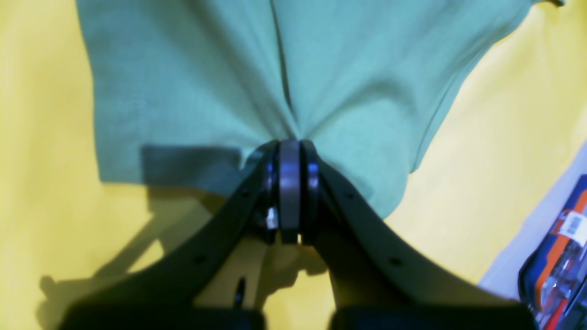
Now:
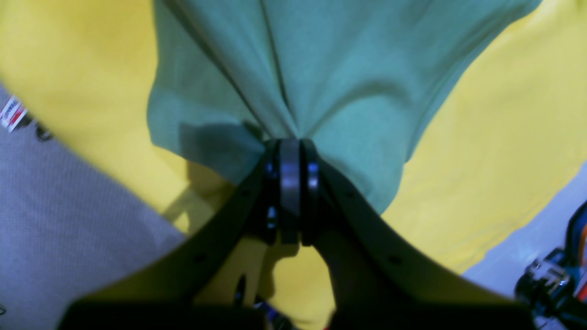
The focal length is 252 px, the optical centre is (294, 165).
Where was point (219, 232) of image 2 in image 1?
on the gripper
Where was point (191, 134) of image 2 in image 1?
moved
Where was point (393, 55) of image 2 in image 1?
hidden
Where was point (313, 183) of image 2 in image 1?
on the gripper
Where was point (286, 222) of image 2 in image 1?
on the gripper
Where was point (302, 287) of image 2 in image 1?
out of view
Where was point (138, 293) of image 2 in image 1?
on the gripper
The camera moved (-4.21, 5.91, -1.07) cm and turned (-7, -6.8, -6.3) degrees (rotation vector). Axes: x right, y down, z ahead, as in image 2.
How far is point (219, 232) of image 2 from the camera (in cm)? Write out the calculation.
Same point in image 1: it moves with the camera, so can't triangulate
Estimated depth ≈ 6.7 cm
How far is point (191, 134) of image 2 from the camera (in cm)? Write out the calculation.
Same point in image 1: it moved, so can't triangulate
Estimated depth ≈ 12.6 cm
